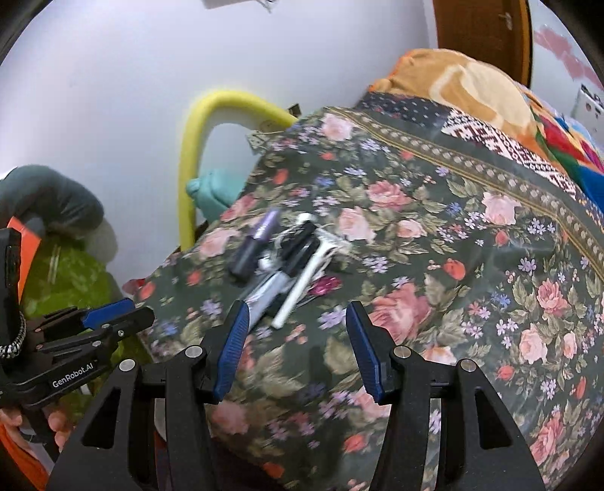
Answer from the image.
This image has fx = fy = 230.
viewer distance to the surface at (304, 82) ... 0.895 meters
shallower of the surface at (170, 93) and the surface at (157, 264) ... the surface at (170, 93)
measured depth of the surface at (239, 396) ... 0.164 meters
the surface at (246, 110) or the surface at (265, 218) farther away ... the surface at (246, 110)
